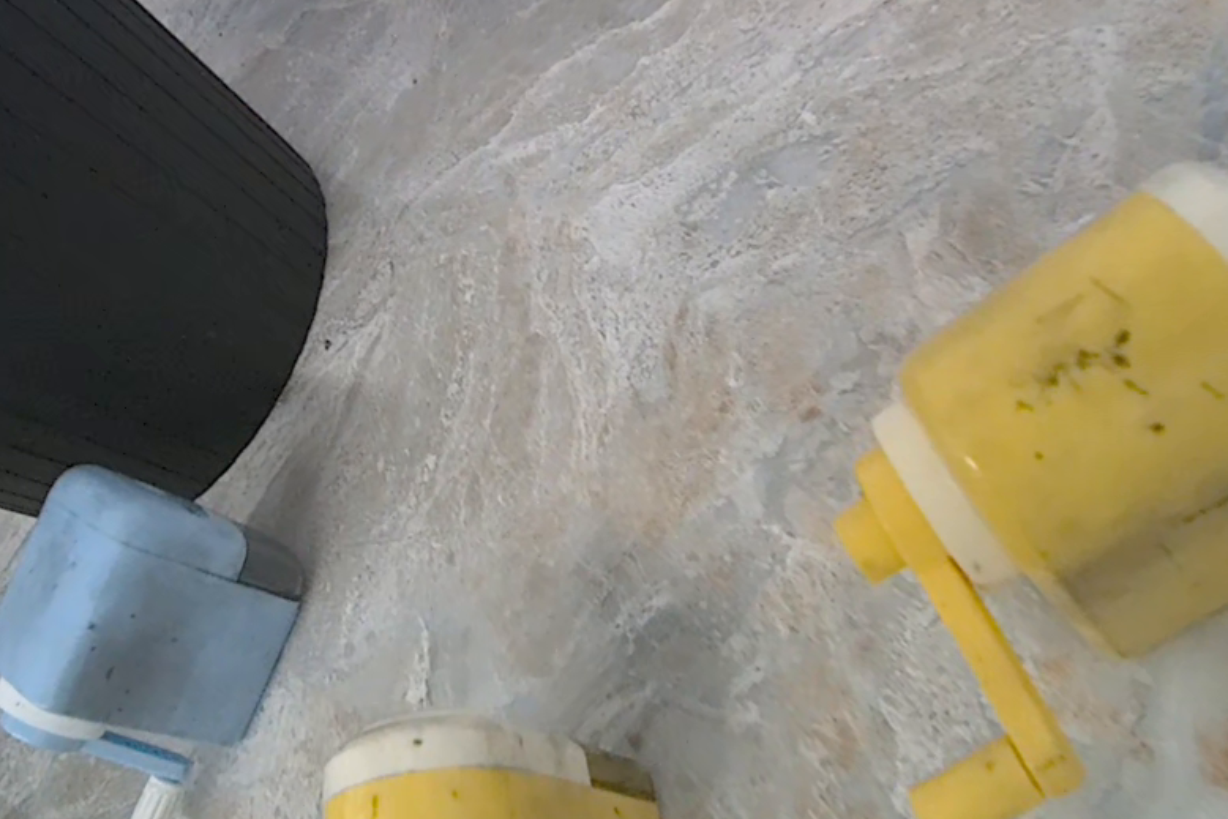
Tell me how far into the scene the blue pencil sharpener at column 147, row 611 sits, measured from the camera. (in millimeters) 322 millimeters from the camera.
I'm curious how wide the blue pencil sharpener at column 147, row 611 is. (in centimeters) I'd put it at 8.5 centimeters.
